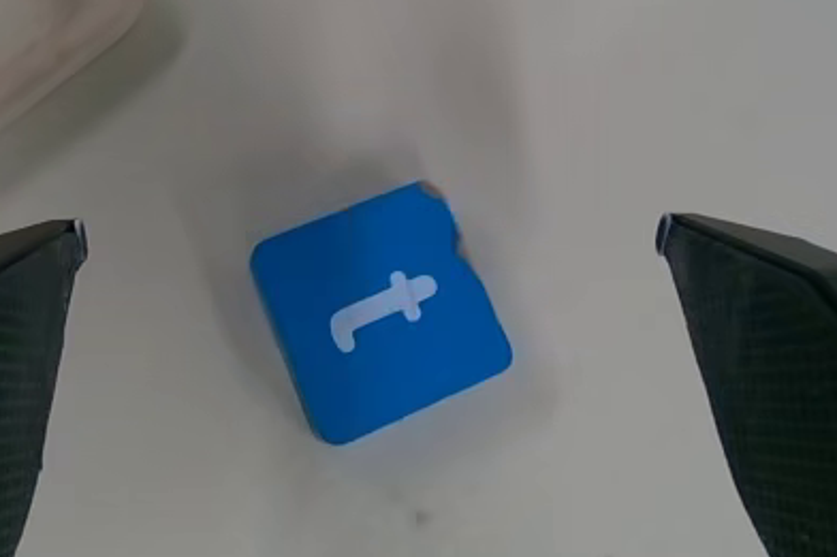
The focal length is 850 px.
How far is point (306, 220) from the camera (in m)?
0.14
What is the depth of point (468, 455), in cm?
13.0
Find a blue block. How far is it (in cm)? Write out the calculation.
Location: (387, 327)
Edge pixels: (334, 214), (421, 409)
Size in pixels = sqrt((421 - 334)^2 + (409 - 214)^2) = 214 px
Real size: about 3.3 cm
Depth = focal length * real size / size in pixels = 850 * 3.3 / 214 = 13.1 cm
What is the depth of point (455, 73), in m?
0.15
